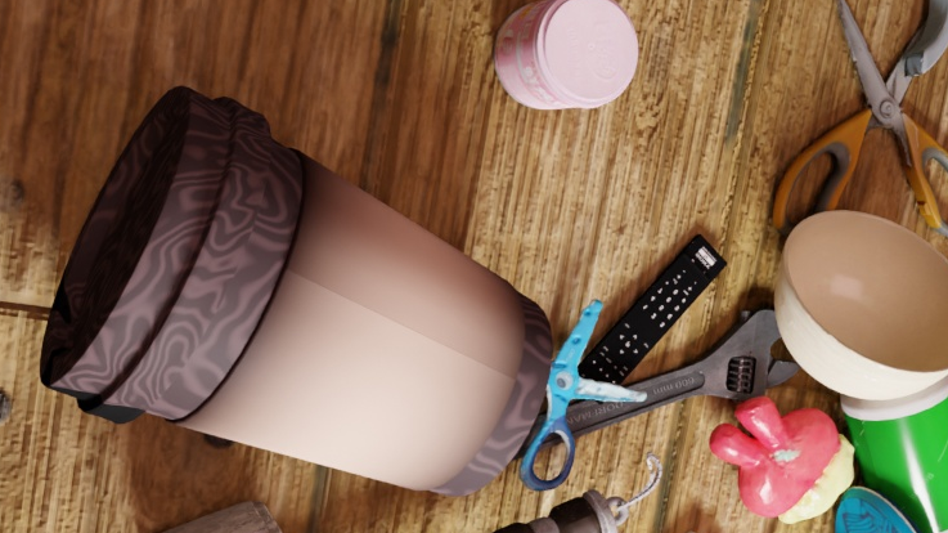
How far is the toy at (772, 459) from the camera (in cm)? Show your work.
Edge pixels: (710, 450), (853, 450)
True span across the view ≈ 10.6 cm
Span in the image = 853 - 710 = 143 px
Focal length ≈ 1180 px
Distance = focal length * true span / span in the image = 1180 * 10.6 / 143 = 87.5 cm
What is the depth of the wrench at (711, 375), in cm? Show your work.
Edge pixels: (572, 435), (777, 325)
True span across the view ≈ 16.4 cm
Span in the image = sqrt((777 - 572)^2 + (435 - 325)^2) = 233 px
Distance = focal length * true span / span in the image = 1180 * 16.4 / 233 = 83.1 cm
